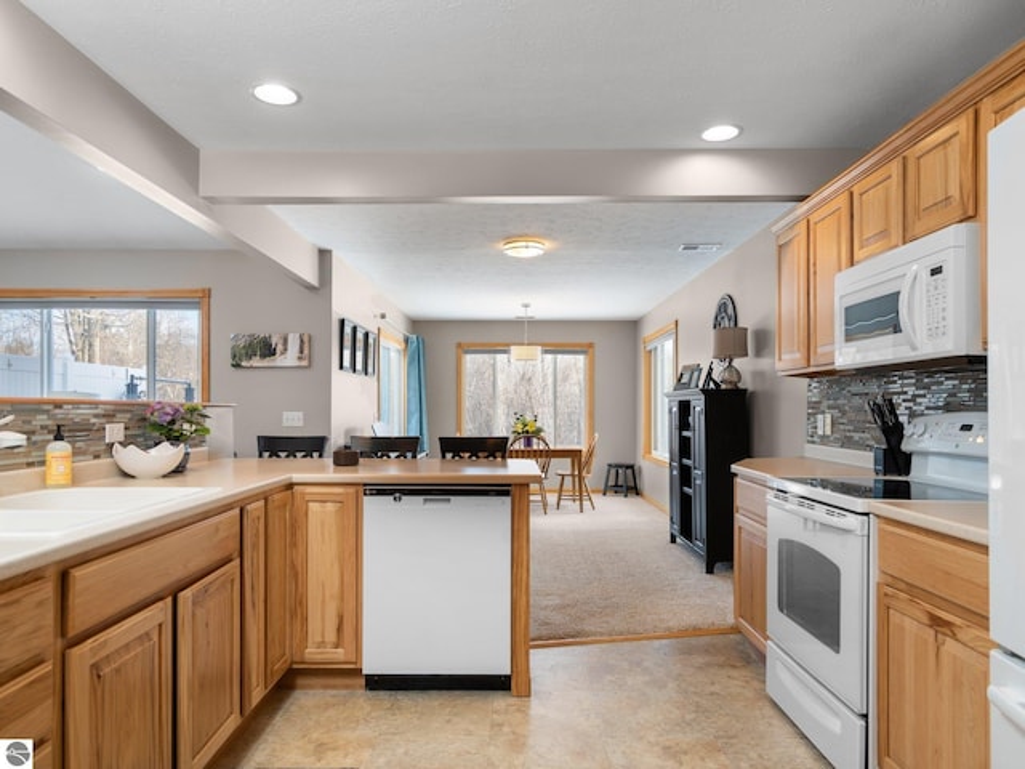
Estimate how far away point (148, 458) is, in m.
2.389
